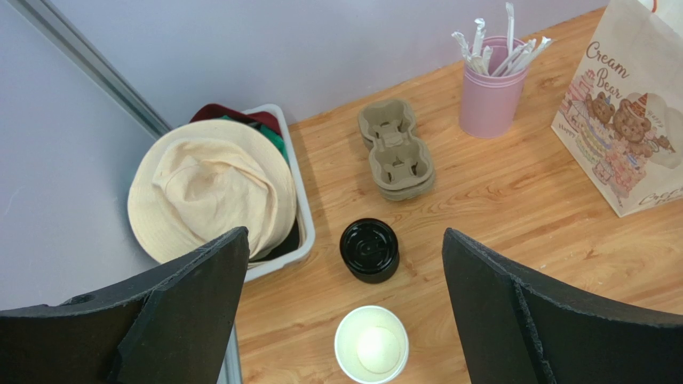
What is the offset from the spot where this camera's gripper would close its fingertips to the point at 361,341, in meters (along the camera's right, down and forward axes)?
(0.022, 0.189, 0.342)

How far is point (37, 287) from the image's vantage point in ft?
1.195

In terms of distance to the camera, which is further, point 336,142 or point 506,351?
point 336,142

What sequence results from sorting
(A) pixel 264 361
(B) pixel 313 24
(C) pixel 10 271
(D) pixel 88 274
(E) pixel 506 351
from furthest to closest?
(B) pixel 313 24, (A) pixel 264 361, (D) pixel 88 274, (C) pixel 10 271, (E) pixel 506 351

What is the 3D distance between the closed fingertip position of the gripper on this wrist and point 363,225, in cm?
39.8

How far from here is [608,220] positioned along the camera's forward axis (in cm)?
56.5

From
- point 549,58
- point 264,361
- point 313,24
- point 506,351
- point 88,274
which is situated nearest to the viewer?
point 506,351

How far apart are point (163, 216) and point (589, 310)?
0.553 m

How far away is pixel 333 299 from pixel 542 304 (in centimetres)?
54.9

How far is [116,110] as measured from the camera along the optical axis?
1.995 ft

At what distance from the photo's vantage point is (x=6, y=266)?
1.129 ft

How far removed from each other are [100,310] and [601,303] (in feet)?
0.331

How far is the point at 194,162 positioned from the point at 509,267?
1.620 ft

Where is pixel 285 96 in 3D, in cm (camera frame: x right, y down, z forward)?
(-13.1, -21.3, 74.3)

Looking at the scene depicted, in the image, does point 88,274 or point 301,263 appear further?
point 301,263

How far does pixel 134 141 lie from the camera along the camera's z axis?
62.7 centimetres

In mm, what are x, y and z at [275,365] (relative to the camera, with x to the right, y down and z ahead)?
(-116, 278, 563)

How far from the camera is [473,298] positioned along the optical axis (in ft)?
0.369

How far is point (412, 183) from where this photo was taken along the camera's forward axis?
593mm

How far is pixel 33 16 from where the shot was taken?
1.610 feet

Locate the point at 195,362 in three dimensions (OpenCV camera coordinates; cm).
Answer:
(-4.3, 4.7, 9.7)

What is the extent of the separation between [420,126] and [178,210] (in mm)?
500

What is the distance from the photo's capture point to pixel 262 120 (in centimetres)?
64.9

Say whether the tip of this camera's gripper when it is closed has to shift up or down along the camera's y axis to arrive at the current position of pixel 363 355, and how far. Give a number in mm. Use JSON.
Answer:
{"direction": "down", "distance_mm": 207}

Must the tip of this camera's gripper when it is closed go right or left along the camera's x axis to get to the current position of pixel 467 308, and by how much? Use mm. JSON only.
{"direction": "right", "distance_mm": 42}

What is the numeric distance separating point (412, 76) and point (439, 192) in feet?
1.020
